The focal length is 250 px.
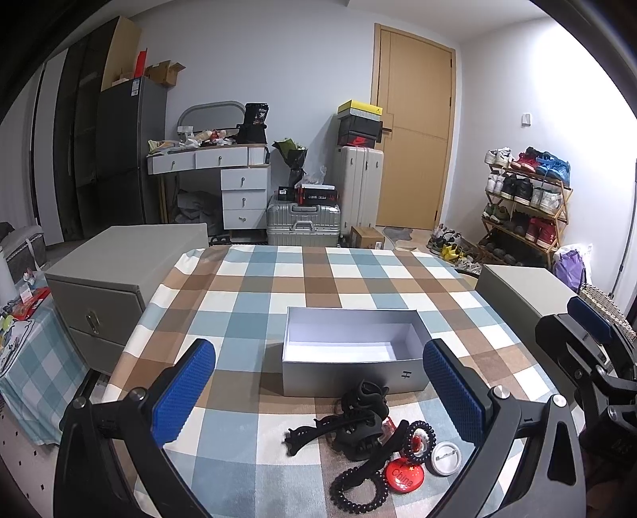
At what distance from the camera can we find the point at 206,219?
1.80m

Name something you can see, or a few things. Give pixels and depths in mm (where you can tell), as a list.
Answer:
- shoe rack (525, 207)
- red badge (402, 474): 167 mm
- open empty grey box (350, 350): 334 mm
- black spiral hair tie (358, 489)
- checked tablecloth (254, 303): 422 mm
- white badge (446, 464): 175 mm

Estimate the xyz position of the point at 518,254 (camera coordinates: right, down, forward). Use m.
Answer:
(1.326, -0.118, 1.232)

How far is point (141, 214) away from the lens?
1.54m

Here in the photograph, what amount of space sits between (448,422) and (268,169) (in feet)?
5.84

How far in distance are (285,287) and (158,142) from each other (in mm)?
1932

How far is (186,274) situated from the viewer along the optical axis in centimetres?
48.5

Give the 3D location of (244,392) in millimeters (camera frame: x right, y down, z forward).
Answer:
(-90, 143, 260)

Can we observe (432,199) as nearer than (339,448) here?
No

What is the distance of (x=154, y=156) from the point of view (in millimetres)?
1384

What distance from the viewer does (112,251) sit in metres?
0.46

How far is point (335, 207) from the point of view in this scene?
5.125ft

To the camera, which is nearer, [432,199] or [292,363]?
[292,363]

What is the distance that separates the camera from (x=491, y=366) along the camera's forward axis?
0.30 m

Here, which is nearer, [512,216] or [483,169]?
[512,216]

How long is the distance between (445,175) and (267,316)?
2495 mm

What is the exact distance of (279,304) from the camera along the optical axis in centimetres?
42.7

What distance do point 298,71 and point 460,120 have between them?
1662 millimetres
